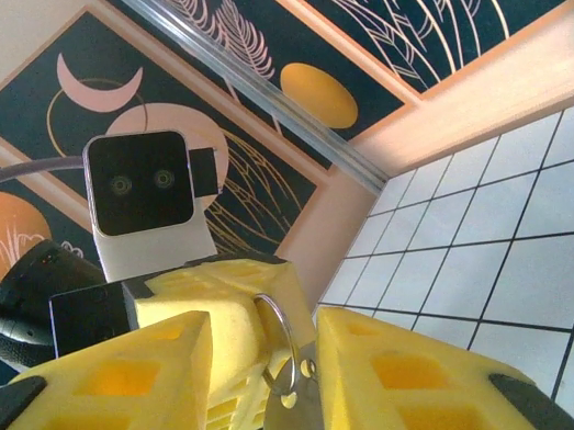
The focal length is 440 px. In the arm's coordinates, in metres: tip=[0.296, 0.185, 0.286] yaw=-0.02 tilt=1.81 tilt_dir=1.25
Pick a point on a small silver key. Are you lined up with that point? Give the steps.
Small silver key: at (288, 399)
Going straight down, the gripper lands: below the picture
Offset right in the picture ≈ -0.021 m
Offset up in the picture ≈ 0.026 m
Picture right, in the arm's axes = (cos(yaw), sin(yaw)) = (cos(-0.02), sin(-0.02)) = (1.000, -0.020)
Picture up, in the arm's axes = (-sin(yaw), cos(yaw)) = (0.020, 1.000)
Move = offset right × picture right + offset up × picture up = -0.021 × (1.000, -0.020) + 0.026 × (0.020, 1.000) = (-0.020, 0.026) m
Target = tip + move = (0.296, 0.185) + (-0.020, 0.026) = (0.276, 0.211) m
Distance to move = √((-0.020)² + 0.026²) = 0.033 m
Lined up (within 0.02 m)? 0.033 ≥ 0.02, so no
